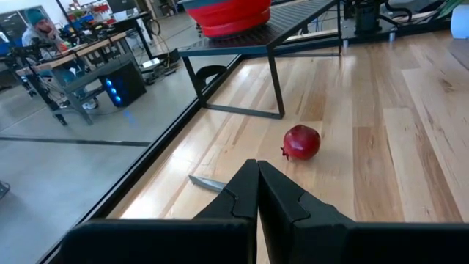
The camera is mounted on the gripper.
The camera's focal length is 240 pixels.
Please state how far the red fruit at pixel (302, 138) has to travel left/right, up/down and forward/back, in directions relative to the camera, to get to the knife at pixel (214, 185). 11.6 centimetres left, 6.6 centimetres down, 2.3 centimetres forward
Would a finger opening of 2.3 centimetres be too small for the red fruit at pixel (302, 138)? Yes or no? Yes
